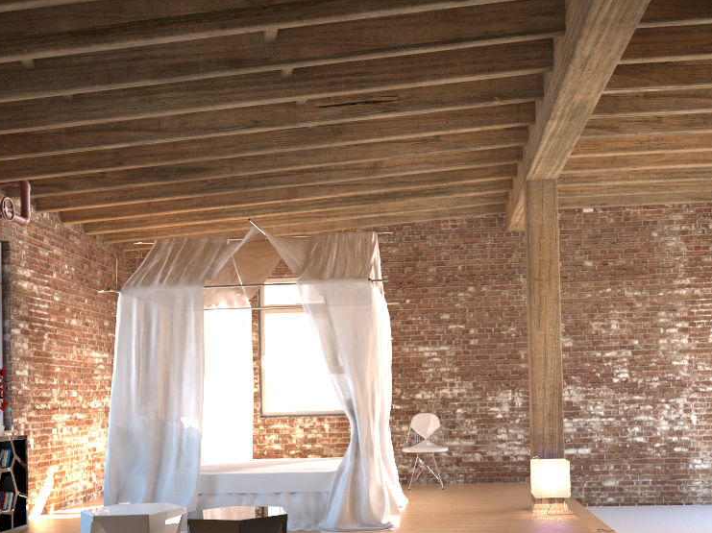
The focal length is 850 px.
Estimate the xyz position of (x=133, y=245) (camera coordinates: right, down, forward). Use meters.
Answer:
(-2.89, -0.26, 11.15)

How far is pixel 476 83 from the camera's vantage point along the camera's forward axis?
674cm

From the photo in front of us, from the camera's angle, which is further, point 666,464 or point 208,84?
point 666,464

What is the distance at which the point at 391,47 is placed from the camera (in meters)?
5.63

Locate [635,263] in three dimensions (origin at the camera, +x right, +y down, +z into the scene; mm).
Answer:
(3450, -32, 10503)

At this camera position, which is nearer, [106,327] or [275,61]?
[275,61]

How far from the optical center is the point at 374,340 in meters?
7.20

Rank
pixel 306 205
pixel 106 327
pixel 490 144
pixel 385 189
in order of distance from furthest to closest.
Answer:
pixel 106 327 > pixel 306 205 > pixel 385 189 > pixel 490 144

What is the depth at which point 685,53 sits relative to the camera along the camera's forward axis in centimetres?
602

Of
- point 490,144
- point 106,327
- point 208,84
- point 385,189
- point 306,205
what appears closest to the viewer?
point 208,84

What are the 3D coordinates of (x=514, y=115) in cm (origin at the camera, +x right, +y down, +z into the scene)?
(132, -124, 728)

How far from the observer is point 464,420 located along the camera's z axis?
1043 cm

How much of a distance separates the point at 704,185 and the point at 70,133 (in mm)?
6942

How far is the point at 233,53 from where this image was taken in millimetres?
5731

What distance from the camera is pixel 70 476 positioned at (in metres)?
9.13

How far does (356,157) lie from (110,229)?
11.6 ft

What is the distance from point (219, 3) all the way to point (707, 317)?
7559 millimetres

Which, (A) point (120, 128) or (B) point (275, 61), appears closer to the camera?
(B) point (275, 61)

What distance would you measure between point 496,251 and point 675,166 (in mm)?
2538

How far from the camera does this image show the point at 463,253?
10.7 m

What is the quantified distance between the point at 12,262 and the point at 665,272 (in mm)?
7436

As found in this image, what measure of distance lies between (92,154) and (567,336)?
5.97 metres

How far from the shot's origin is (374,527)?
6.78 meters
